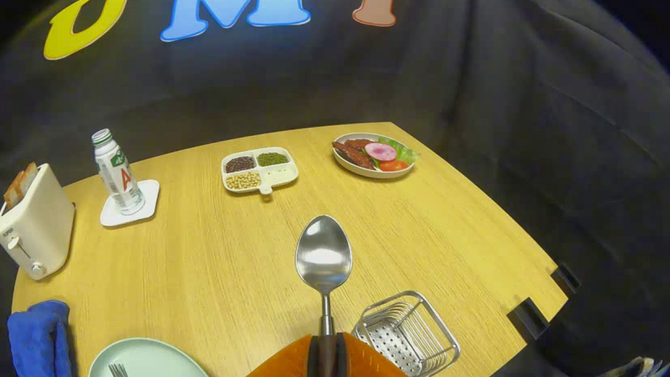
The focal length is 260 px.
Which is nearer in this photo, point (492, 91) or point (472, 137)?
point (492, 91)

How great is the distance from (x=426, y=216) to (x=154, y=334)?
1.682 feet

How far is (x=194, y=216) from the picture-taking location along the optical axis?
1.413ft

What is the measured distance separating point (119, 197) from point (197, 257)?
0.741 feet

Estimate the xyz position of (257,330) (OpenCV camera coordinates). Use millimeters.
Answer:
(-98, 197, 268)

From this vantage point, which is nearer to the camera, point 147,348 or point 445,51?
point 147,348

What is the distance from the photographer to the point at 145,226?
0.386 m

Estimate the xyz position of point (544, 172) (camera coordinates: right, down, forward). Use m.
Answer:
(0.597, -0.085, 0.571)

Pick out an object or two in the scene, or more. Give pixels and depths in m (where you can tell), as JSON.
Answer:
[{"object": "spoon", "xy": [324, 260], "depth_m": 0.167}, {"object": "wire cutlery holder", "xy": [407, 334]}, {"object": "wooden table", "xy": [454, 231], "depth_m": 0.448}, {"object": "pale green plate", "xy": [162, 374], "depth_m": 0.176}]

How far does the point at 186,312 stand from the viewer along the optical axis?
0.889ft

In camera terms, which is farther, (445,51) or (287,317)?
(445,51)

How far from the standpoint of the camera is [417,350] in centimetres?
24.9

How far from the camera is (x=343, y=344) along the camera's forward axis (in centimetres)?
11.5

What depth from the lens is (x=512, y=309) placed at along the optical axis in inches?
11.59

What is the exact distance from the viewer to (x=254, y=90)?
0.627m

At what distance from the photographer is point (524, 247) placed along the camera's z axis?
41.9cm

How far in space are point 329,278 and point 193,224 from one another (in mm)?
355

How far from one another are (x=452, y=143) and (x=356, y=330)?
2.750 ft
